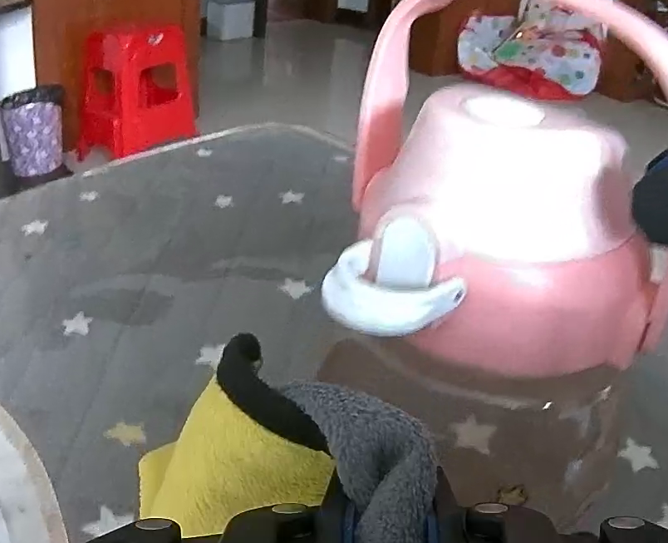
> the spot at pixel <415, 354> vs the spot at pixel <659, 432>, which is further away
the spot at pixel <659, 432>
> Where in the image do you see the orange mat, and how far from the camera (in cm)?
The camera can't see the orange mat from here.
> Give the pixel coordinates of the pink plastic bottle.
<500, 251>
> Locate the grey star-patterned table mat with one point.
<60, 251>
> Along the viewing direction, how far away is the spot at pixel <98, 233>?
50.2 centimeters
